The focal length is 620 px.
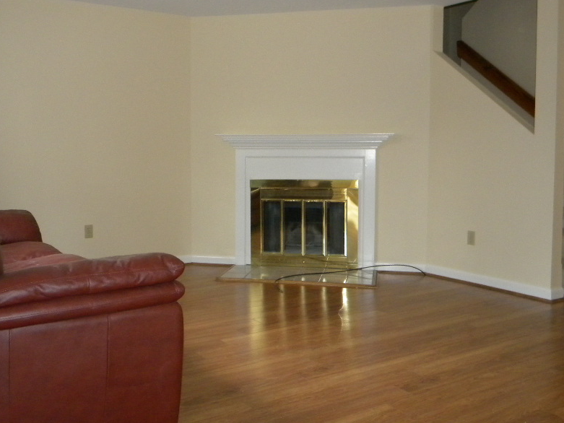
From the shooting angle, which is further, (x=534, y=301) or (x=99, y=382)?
(x=534, y=301)

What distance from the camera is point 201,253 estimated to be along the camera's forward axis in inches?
221

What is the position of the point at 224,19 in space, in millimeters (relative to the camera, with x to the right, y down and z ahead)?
(-502, -1694, 5344)

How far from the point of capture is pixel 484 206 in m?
4.85

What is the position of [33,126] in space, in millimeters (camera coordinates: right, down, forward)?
(-1928, -658, 4683)

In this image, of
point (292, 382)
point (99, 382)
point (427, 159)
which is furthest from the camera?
point (427, 159)

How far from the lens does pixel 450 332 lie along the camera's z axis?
3.69 meters

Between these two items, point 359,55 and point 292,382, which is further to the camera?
point 359,55

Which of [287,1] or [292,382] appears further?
[287,1]

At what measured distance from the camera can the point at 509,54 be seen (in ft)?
18.3

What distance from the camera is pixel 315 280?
4907 millimetres

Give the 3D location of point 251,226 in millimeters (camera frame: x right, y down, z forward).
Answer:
(-272, 131, 5499)

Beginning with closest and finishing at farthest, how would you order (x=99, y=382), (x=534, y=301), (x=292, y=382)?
(x=99, y=382), (x=292, y=382), (x=534, y=301)

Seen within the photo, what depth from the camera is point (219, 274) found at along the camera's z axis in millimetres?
5171

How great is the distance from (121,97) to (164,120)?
436 mm

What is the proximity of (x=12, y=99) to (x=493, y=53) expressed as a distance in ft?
13.8

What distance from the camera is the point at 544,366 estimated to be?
3.15 meters

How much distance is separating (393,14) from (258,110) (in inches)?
54.8

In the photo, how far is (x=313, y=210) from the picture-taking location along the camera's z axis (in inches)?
213

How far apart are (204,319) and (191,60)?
2.59 meters

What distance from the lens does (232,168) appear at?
5487 millimetres

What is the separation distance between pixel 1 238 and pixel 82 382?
81.4 inches

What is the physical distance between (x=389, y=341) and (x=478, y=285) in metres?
1.66
